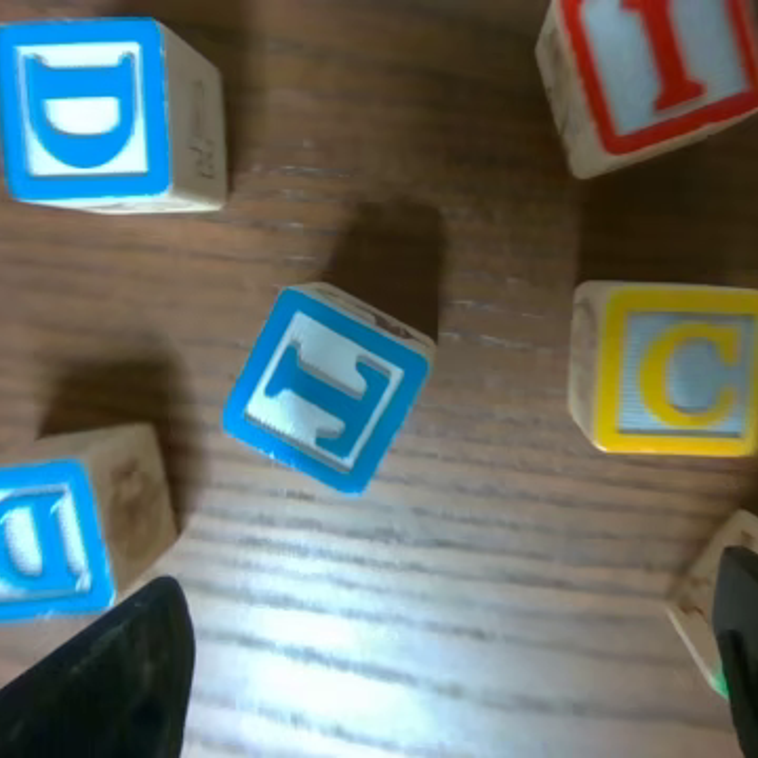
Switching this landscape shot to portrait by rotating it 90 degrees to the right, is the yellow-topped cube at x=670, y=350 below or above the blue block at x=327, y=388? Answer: Below.
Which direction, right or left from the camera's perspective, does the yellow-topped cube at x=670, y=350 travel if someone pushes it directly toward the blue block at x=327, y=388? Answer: Left.
